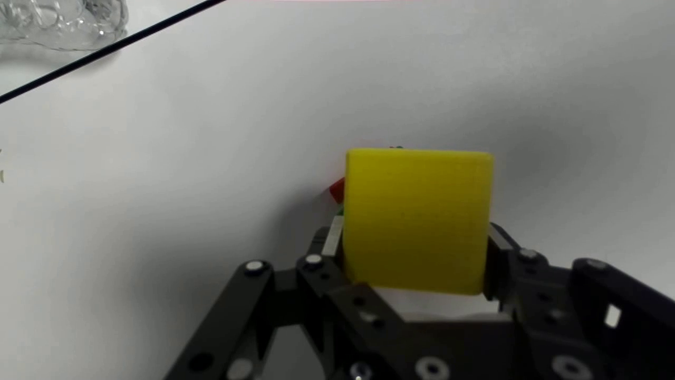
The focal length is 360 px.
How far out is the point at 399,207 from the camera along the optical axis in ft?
0.449

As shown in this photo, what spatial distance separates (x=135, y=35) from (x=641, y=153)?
1.286ft

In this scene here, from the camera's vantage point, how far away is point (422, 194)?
0.135 metres

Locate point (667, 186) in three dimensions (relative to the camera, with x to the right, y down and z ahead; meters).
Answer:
(0.246, -0.003, 0.264)

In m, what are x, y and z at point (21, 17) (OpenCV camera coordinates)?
(-0.223, -0.124, 0.260)

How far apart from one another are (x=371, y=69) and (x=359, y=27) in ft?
0.106

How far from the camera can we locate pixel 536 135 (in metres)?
0.268

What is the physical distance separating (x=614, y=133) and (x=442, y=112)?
12.5 cm

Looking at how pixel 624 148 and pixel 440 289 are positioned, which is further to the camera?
pixel 624 148

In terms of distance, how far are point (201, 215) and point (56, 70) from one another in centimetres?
16.3

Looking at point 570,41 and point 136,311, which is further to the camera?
point 136,311

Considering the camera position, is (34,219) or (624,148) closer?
(624,148)

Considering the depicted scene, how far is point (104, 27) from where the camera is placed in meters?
0.255

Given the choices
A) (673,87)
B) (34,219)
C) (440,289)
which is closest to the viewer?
(440,289)

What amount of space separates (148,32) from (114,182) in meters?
0.121

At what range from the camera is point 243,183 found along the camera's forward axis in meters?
0.282

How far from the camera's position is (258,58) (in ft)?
0.906

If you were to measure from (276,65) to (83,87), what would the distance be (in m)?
0.155

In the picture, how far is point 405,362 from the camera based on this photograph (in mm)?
72

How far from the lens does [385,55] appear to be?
10.66 inches

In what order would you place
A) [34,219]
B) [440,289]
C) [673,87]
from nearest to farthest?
[440,289], [673,87], [34,219]

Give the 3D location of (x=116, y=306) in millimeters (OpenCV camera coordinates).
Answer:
(-176, 95, 294)

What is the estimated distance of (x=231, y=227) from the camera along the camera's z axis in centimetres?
28.5
